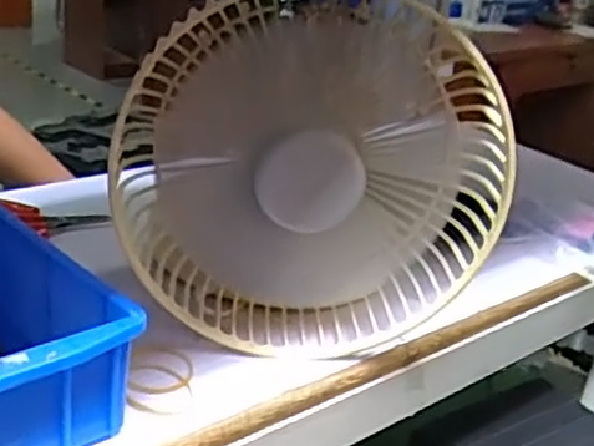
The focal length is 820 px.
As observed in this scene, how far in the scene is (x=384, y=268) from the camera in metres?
0.480

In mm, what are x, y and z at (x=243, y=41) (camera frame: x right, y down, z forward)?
(-27, -89, 410)

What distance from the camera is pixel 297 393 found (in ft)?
1.384

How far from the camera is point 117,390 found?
1.166 ft

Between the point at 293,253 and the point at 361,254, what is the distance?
40 mm

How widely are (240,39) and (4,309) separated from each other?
18.9cm

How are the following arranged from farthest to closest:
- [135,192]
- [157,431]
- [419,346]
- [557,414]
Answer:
[557,414], [419,346], [135,192], [157,431]

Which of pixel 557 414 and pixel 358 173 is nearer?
pixel 358 173

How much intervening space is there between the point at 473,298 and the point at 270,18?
301 mm

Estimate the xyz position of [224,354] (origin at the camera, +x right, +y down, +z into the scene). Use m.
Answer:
(-0.038, 0.070, 0.435)

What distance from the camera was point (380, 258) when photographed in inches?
18.87

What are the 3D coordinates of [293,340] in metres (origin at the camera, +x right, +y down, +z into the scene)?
(-0.002, 0.065, 0.456)

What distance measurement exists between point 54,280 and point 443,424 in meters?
0.357

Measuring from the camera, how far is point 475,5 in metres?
2.825

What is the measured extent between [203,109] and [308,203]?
0.233 ft

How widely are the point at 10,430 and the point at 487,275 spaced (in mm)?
394

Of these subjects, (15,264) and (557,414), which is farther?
(557,414)

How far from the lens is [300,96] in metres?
0.422

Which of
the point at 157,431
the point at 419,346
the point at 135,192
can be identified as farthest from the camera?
the point at 419,346

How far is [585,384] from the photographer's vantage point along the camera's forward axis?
768 mm

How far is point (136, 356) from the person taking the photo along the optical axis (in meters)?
0.424

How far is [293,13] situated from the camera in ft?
1.337

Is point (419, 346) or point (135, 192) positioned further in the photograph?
point (419, 346)
